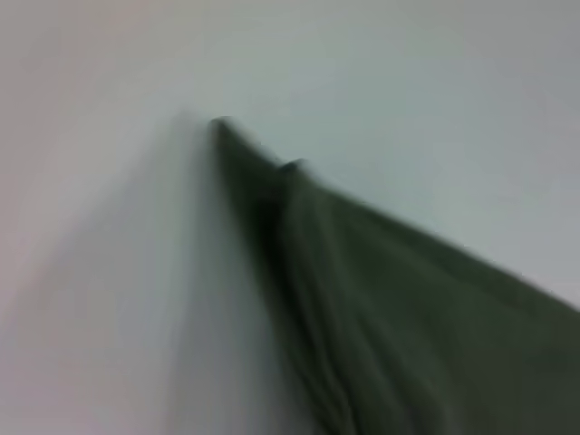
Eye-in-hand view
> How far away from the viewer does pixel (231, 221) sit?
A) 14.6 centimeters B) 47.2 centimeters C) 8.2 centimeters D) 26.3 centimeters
D
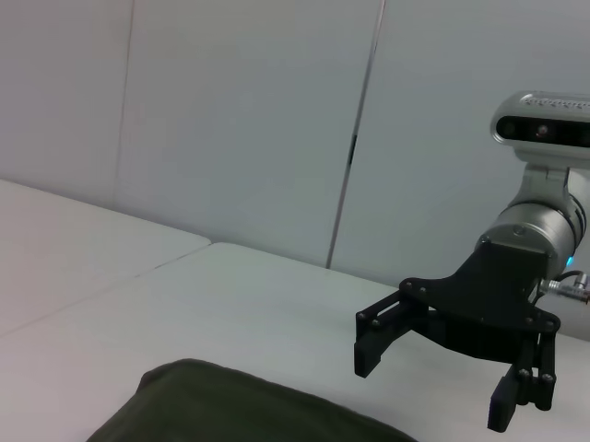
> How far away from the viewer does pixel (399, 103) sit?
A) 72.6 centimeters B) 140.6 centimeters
A
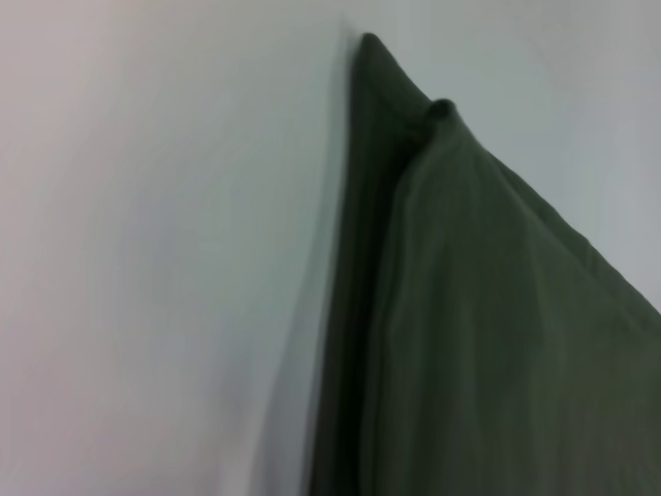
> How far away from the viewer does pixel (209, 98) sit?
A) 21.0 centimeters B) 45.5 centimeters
A
